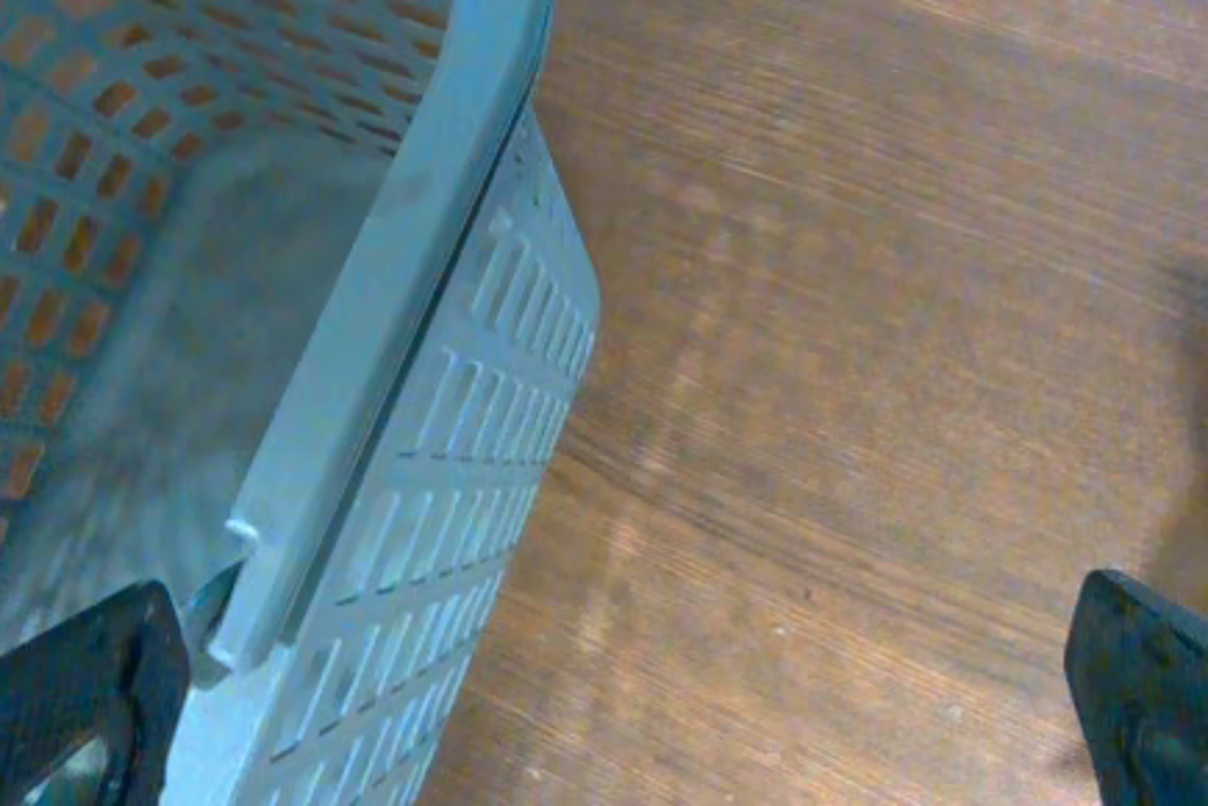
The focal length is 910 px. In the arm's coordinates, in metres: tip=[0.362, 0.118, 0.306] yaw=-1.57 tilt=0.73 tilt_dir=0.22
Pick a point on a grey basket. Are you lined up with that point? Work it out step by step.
Grey basket: at (170, 293)
Spot straight below the gripper: (768, 559)
Error right in the image ≈ -0.285 m
Error up in the image ≈ 0.122 m
Image right, in the arm's axes = (cos(yaw), sin(yaw)) = (cos(-1.57), sin(-1.57)) = (0.001, -1.000)
Image up, in the arm's axes = (-sin(yaw), cos(yaw)) = (1.000, 0.001)
Move = error right × image right + error up × image up = -0.285 × (0.001, -1.000) + 0.122 × (1.000, 0.001) = (0.122, 0.285) m
Goal = tip + move = (0.362, 0.118) + (0.122, 0.285) = (0.484, 0.403) m
Length of the move = √(0.122² + 0.285²) = 0.310 m
Lined up (within 0.02 m)? 0.310 ≥ 0.02, so no
